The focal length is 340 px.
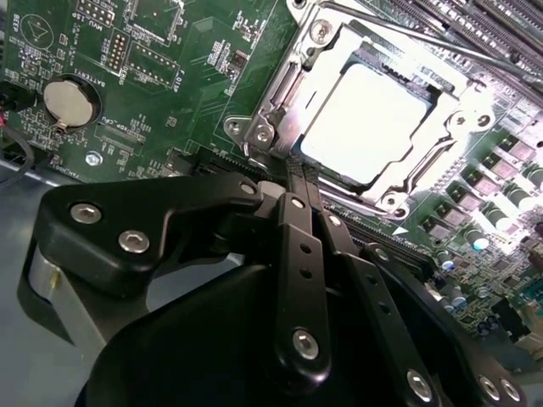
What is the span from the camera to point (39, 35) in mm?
131

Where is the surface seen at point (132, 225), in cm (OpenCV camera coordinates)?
(-3.1, 0.5, 7.6)

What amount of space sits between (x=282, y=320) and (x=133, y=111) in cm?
12.0

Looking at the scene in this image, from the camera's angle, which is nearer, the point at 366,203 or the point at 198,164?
the point at 198,164

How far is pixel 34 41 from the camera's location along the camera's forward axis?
133 millimetres

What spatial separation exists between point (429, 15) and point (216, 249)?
11.4cm

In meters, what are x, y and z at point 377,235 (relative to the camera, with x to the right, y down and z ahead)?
(0.057, 0.018, 0.177)

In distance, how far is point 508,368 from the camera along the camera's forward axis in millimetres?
199

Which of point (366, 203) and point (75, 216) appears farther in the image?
point (366, 203)

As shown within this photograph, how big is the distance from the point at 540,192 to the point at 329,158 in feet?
0.349

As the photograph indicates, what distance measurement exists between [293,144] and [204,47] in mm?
53

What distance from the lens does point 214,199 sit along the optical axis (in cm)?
9.8

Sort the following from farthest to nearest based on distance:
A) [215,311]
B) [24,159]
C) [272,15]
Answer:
[24,159], [272,15], [215,311]

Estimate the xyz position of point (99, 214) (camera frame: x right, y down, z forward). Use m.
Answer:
(-0.038, 0.003, 0.075)

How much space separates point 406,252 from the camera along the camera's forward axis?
0.596ft

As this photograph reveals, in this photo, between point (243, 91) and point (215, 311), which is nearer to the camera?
point (215, 311)

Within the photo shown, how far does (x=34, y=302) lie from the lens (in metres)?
0.078

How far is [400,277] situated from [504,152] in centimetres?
9.2

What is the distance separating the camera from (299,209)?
113 millimetres

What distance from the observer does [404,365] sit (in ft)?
0.218

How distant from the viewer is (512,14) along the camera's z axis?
0.123m

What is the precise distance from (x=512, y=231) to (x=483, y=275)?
0.033 meters

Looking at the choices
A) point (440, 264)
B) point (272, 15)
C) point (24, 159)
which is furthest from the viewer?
point (440, 264)
